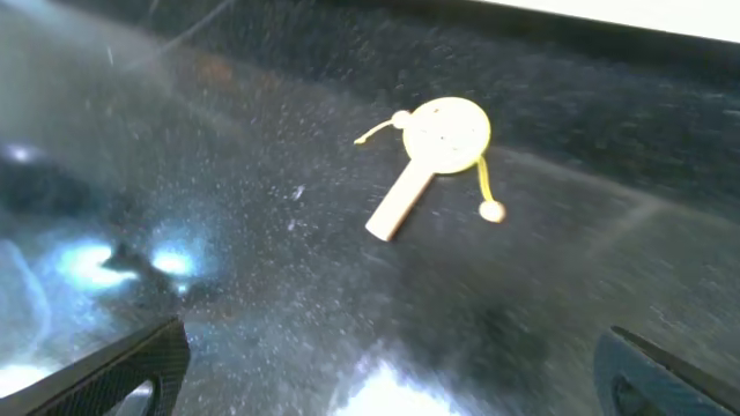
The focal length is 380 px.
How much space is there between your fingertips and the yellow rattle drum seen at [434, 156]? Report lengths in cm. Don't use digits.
Fifteen centimetres.

